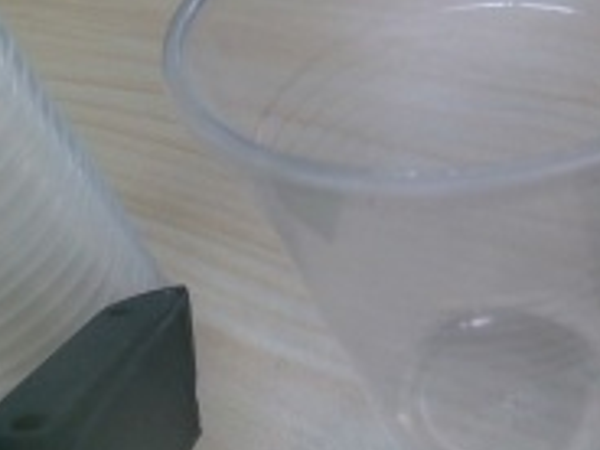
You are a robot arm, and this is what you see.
The distance between the camera and the surface at [246, 226] comes out to 204 mm.
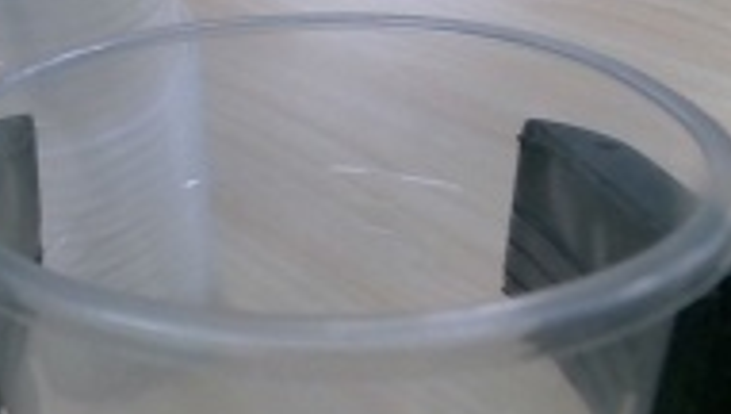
The distance between the camera and the surface at [243, 1] comes out to 353 mm.
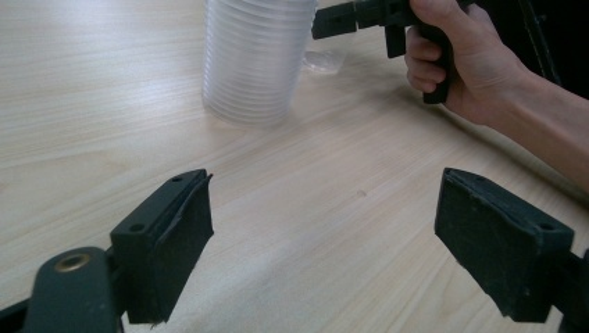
The distance between the camera and the surface at [496, 257] comes out to 72 mm.
